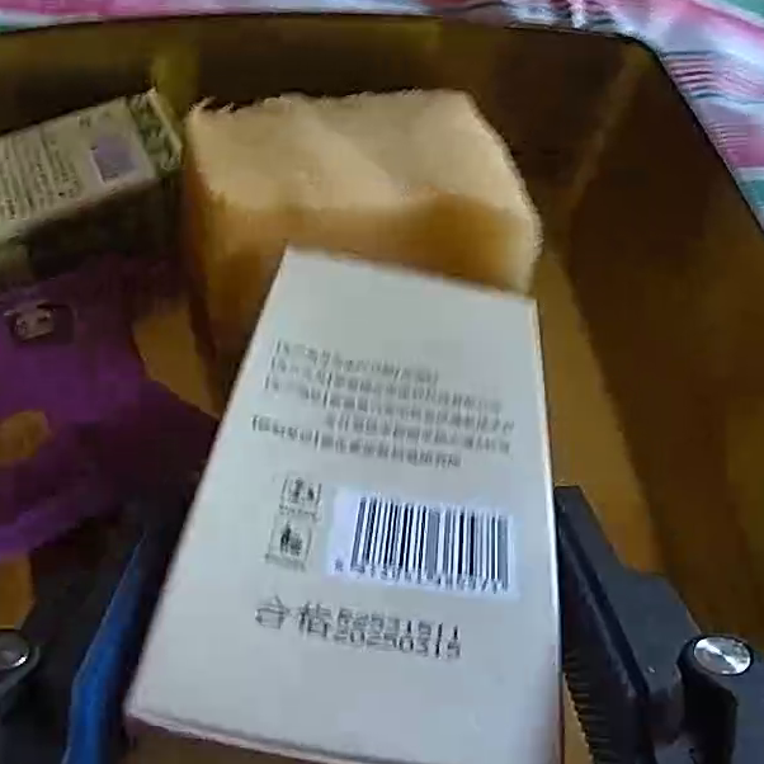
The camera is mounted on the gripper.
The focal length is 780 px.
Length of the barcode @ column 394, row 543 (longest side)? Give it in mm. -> 23 mm
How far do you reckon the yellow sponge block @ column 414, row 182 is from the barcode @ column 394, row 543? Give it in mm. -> 86 mm
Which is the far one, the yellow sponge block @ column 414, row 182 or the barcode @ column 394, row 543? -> the yellow sponge block
